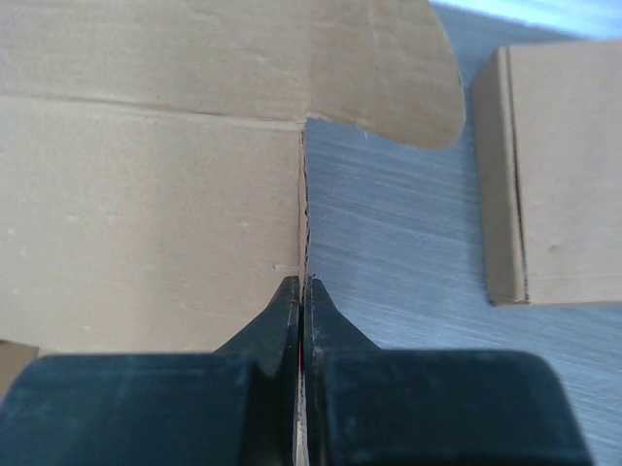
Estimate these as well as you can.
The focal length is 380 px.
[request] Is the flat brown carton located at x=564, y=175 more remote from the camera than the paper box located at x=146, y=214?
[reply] Yes.
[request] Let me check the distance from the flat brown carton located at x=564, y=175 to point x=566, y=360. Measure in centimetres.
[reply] 15.9
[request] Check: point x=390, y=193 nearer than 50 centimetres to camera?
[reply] Yes.
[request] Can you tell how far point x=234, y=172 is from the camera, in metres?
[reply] 0.210
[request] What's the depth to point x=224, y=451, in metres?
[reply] 0.031
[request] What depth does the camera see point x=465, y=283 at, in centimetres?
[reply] 32.0
